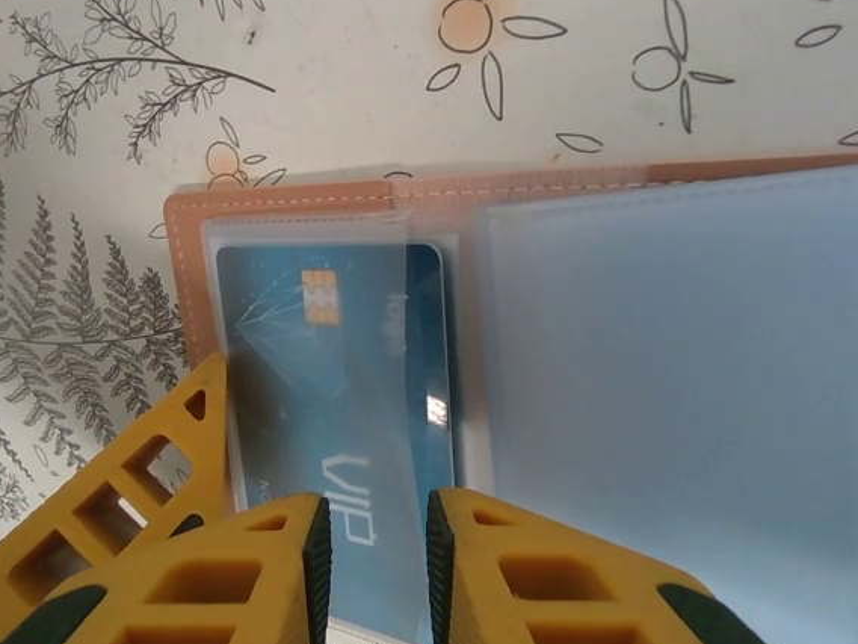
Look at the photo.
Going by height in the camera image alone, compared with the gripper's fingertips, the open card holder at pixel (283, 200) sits higher.
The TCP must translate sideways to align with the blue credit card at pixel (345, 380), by 7 millimeters to the left.
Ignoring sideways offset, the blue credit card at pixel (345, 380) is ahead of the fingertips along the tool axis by 32 millimeters.
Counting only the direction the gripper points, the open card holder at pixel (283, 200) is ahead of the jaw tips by 53 millimeters.
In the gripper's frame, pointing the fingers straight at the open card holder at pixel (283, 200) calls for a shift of 20 millimeters to the left and 36 millimeters up.
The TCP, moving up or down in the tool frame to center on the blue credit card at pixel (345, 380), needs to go 5 millimeters up.
